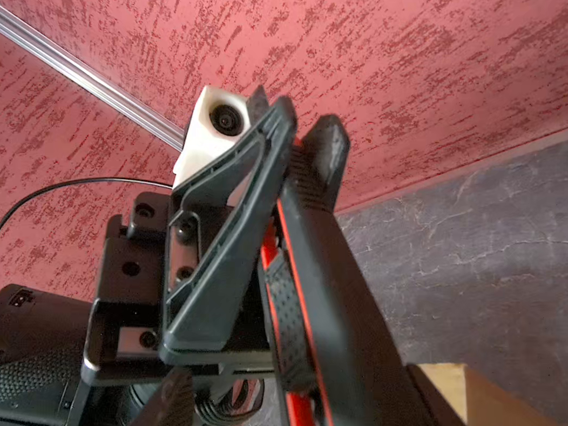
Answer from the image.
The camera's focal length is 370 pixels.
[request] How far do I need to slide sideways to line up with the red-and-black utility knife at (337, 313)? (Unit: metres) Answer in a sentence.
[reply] In the left-right direction, the red-and-black utility knife at (337, 313) is displaced from the claw by 0.012 m right.
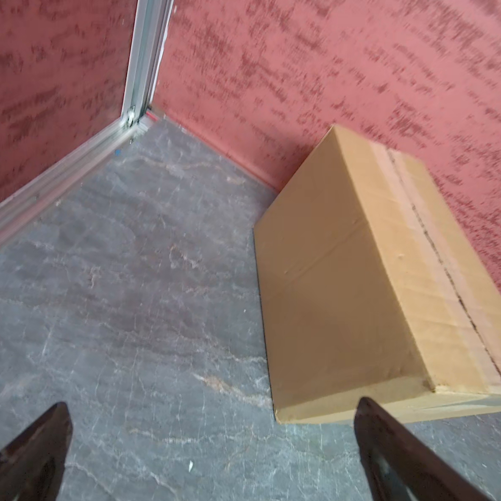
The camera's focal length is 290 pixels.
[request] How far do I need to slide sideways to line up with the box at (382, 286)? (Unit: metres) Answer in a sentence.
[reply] In the left-right direction, the box is displaced from the claw by 0.117 m right.
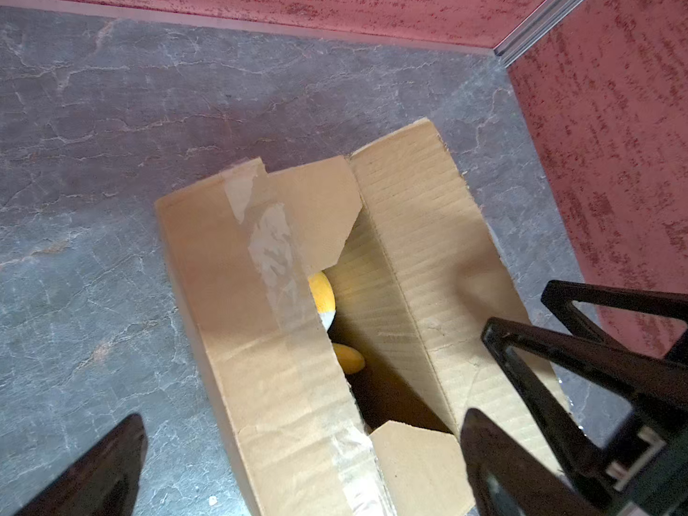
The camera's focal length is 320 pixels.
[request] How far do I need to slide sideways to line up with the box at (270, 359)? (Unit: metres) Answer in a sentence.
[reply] In the left-right direction, the box at (270, 359) is displaced from the claw by 0.016 m left.
